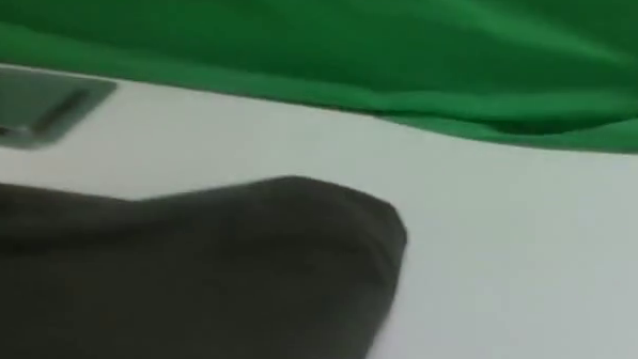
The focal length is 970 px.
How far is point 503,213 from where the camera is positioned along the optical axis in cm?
55.9

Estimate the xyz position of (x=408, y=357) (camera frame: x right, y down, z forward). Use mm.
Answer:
(40, 80, 432)

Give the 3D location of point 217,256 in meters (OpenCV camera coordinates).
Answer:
(-0.046, 0.036, 0.455)

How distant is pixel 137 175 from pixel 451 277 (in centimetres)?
20.5

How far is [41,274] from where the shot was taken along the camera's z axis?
440 millimetres

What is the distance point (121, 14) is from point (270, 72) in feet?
0.360

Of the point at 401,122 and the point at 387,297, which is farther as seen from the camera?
the point at 401,122

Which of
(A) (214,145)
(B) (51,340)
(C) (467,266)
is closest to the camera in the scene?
(B) (51,340)

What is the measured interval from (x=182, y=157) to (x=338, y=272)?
201 millimetres

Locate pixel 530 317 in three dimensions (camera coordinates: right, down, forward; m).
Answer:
(0.102, 0.067, 0.460)

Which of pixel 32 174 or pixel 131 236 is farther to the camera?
pixel 32 174

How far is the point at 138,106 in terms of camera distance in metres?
0.690

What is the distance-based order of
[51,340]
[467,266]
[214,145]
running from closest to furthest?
[51,340] < [467,266] < [214,145]

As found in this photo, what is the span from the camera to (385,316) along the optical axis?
17.78 inches

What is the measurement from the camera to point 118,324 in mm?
405

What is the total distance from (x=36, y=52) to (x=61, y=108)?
3.27 inches

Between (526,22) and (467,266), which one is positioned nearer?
(467,266)

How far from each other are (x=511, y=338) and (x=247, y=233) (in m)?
0.134

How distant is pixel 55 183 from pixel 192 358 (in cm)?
23.4

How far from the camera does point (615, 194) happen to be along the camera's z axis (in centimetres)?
58.2

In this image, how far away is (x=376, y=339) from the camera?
1.464 ft

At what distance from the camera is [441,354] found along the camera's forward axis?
0.435 meters

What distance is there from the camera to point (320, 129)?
0.661 metres
